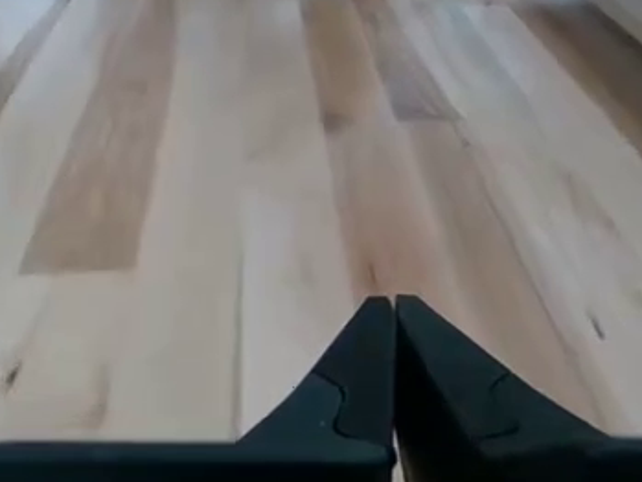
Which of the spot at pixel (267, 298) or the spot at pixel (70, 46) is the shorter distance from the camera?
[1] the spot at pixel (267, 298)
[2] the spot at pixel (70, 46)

[1]

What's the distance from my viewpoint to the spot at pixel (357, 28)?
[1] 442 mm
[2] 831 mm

[1]

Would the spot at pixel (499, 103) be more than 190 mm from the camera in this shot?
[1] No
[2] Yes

[2]

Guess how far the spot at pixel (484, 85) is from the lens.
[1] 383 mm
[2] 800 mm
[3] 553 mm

[1]

